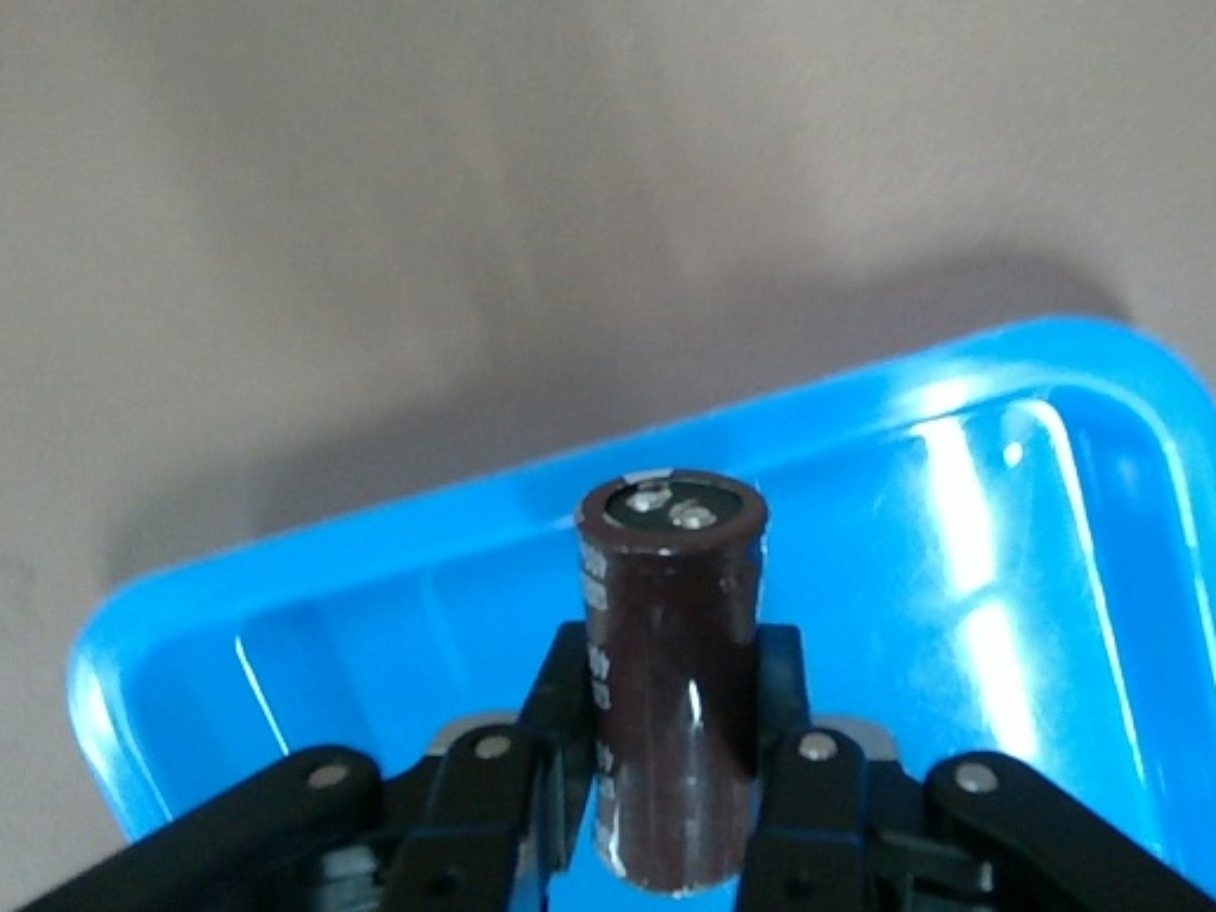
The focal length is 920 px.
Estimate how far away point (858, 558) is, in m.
0.222
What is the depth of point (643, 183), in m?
0.207
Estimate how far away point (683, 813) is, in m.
0.141
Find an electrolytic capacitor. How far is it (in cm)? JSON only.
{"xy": [676, 676], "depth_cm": 13.6}
